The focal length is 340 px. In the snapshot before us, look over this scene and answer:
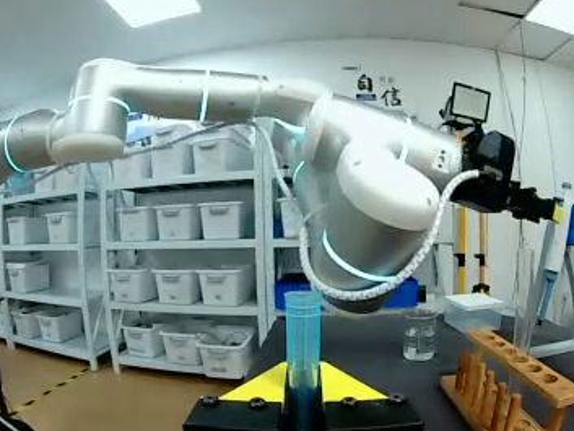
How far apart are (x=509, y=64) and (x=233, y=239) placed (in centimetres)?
285.3

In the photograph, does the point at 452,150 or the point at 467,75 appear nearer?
the point at 452,150

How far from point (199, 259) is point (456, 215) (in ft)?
6.123

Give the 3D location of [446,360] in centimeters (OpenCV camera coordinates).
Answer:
(27.9, 25.2, 51.8)

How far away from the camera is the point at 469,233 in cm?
234.2

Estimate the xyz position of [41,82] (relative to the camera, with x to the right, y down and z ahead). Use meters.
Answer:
(-2.641, -1.478, 2.785)

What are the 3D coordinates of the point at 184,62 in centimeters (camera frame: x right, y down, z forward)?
(-93.0, -138.5, 278.9)

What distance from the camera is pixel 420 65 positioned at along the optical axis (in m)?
2.540

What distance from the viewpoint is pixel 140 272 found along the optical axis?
2.143m

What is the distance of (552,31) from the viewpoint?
1933 millimetres

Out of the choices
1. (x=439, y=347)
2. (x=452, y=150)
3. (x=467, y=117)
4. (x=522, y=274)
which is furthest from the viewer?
(x=467, y=117)

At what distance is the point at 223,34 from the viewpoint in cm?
257.4

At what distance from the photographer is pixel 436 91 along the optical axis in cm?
250.8

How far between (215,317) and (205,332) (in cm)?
20.0

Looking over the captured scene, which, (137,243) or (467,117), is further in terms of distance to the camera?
(137,243)

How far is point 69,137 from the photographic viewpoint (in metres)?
0.487

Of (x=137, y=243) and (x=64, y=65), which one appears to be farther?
(x=64, y=65)

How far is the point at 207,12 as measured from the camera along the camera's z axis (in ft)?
7.330

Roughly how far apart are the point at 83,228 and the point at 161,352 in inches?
42.02

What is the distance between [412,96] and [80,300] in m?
3.050

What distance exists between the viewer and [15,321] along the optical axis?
2.329m

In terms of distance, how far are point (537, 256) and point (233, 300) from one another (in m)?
2.457

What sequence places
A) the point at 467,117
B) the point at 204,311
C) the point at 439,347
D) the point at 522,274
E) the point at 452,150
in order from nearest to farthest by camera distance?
the point at 522,274, the point at 452,150, the point at 439,347, the point at 467,117, the point at 204,311
